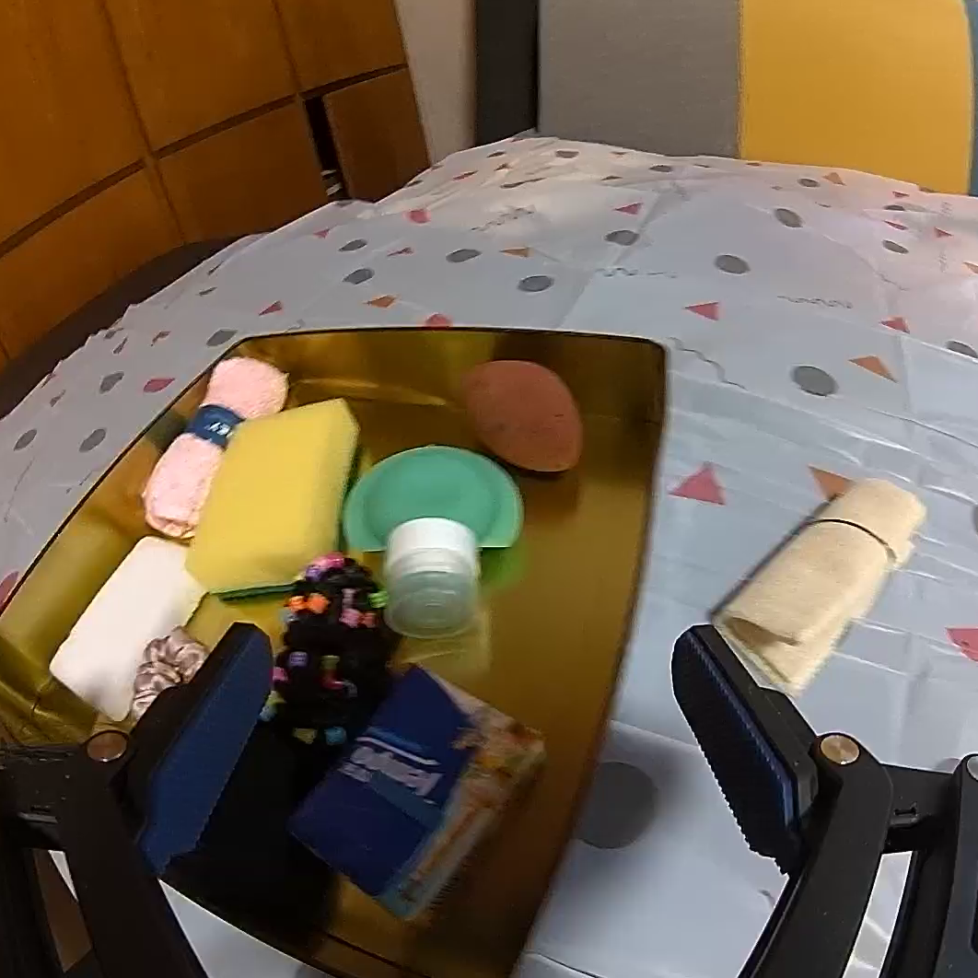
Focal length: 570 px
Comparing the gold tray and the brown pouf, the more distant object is the brown pouf.
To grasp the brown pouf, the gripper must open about 5 cm.
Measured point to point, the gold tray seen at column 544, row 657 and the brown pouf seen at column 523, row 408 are 11 cm apart.
